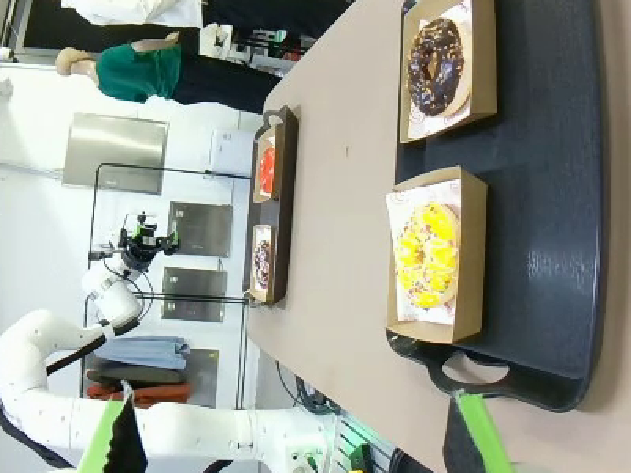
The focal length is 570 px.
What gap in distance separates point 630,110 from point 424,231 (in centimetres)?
21.6

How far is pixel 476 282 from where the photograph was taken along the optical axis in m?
0.45

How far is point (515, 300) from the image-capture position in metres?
0.42

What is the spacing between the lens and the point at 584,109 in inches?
14.11

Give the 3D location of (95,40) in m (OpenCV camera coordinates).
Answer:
(-1.841, -1.676, 4.384)

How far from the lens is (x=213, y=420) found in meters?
1.10

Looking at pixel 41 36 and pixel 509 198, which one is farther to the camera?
pixel 41 36

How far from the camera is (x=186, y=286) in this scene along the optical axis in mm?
4484

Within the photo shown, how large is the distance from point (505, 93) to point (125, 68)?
2722 millimetres

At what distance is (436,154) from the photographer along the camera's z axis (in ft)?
1.81

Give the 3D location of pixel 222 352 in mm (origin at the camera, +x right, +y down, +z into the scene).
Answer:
(-751, 946, 4529)

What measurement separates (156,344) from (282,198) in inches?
140.98

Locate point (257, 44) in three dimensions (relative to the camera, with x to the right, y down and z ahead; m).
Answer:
(-0.333, -1.128, 3.212)

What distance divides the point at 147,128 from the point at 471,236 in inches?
171.60

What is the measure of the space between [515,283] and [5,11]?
4824 millimetres

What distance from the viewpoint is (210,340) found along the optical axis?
4512 mm

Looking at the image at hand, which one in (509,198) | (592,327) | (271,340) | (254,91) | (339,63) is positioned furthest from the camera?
(254,91)

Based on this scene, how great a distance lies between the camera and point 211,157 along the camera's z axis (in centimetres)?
457.9

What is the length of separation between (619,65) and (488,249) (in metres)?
0.19

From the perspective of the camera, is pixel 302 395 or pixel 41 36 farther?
pixel 41 36

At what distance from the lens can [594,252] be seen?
0.34 metres

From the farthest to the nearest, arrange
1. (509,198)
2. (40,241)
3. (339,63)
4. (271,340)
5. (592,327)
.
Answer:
1. (40,241)
2. (271,340)
3. (339,63)
4. (509,198)
5. (592,327)

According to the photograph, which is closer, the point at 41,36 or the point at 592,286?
the point at 592,286
